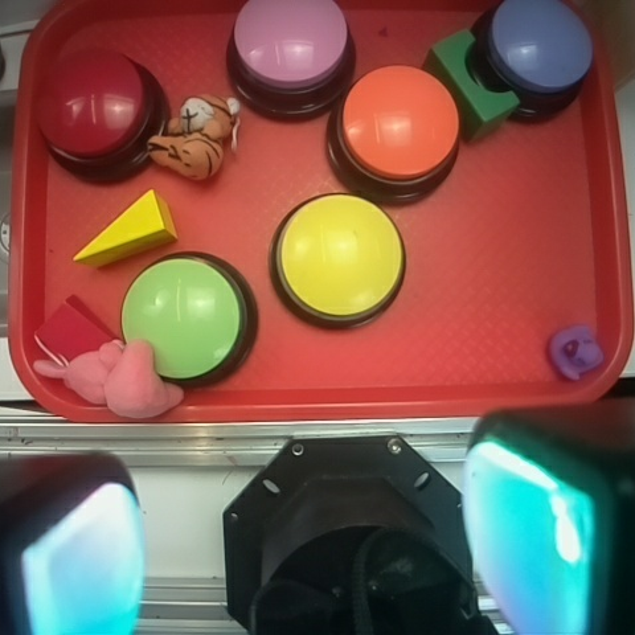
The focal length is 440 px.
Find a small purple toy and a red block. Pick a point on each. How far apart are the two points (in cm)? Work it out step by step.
Small purple toy: at (578, 352), depth ~ 26.9 cm
Red block: at (69, 327), depth ~ 26.7 cm
Gap across the image ~ 32.0 cm
Depth gap = 26.9 - 26.7 = 0.2 cm
Total distance = sqrt(gap across the image**2 + depth gap**2) = sqrt(32.0**2 + 0.2**2) = 32.0 cm
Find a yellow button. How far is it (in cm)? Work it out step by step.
Location: (341, 254)
Edge pixels: (338, 193), (338, 327)
Apparent size = 327 - 193 = 134 px
Actual size ~ 8.0 cm
Depth = focal length * actual size / apparent size = 440 * 8.0 / 134 = 26.3 cm
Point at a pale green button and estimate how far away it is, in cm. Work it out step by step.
Location: (183, 312)
Edge pixels: (141, 274), (225, 358)
Apparent size = sqrt((225 - 141)**2 + (358 - 274)**2) = 119 px
Actual size ~ 7.0 cm
Depth = focal length * actual size / apparent size = 440 * 7.0 / 119 = 25.9 cm
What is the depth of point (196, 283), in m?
0.25
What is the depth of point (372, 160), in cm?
25.9
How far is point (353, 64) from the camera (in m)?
0.28
